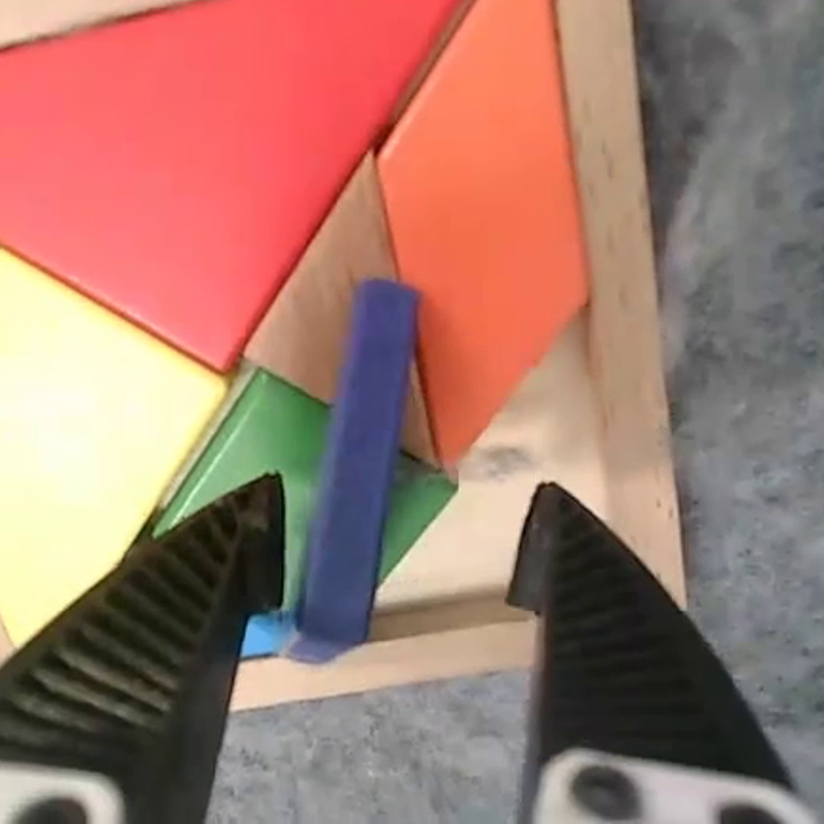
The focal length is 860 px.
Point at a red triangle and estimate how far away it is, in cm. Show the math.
Location: (145, 160)
Edges: (141, 16), (229, 367)
Span in pixels = √((229 − 141)² + (367 − 16)²) = 362 px
Actual span ≈ 4.8 cm
Distance = focal length × actual span ÷ span in pixels = 860 × 4.8 ÷ 362 = 11.4 cm
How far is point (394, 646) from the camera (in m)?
0.143
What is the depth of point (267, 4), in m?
0.108
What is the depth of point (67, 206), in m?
0.119
